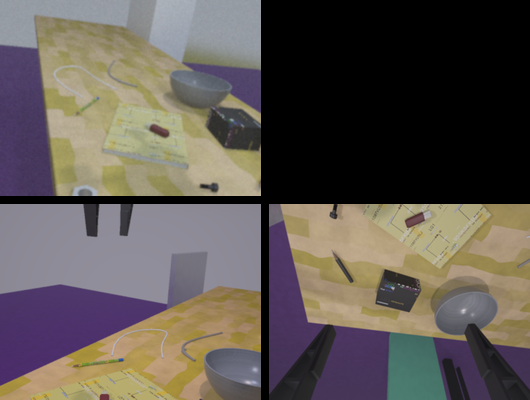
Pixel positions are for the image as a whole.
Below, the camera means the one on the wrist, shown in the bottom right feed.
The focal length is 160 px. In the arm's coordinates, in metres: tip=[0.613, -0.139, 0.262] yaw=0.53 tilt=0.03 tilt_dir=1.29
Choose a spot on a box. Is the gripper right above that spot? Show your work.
Box: at (398, 291)
Where the gripper would land: (397, 226)
Error right in the picture: about 0.000 m
Error up in the picture: about -0.145 m
Picture right, in the arm's axes = (cos(yaw), sin(yaw)) = (cos(0.53), sin(0.53)) = (0.863, 0.506)
Picture up, in the arm's axes = (-sin(yaw), cos(yaw)) = (-0.506, 0.863)
Move = error right * picture right + error up * picture up = 0.000 * (0.863, 0.506) + (-0.145) * (-0.506, 0.863) = (0.073, -0.125) m
Goal = tip + move = (0.613, -0.139) + (0.073, -0.125) = (0.686, -0.264) m
Distance to move = sqrt(0.073^2 + (-0.125)^2) = 0.145 m
Lined up (within 0.02 m)? 0.145 >= 0.02, so no
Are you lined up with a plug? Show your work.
Plug: at (417, 218)
Where the gripper would land: (397, 226)
Error right in the picture: about 0.043 m
Error up in the picture: about 0.019 m
Picture right, in the arm's axes = (cos(yaw), sin(yaw)) = (cos(0.53), sin(0.53)) = (0.863, 0.506)
Picture up, in the arm's axes = (-sin(yaw), cos(yaw)) = (-0.506, 0.863)
Move = error right * picture right + error up * picture up = 0.043 * (0.863, 0.506) + 0.019 * (-0.506, 0.863) = (0.027, 0.038) m
Goal = tip + move = (0.613, -0.139) + (0.027, 0.038) = (0.640, -0.101) m
Distance to move = sqrt(0.027^2 + 0.038^2) = 0.047 m
Lined up (within 0.02 m)? 0.047 >= 0.02, so no
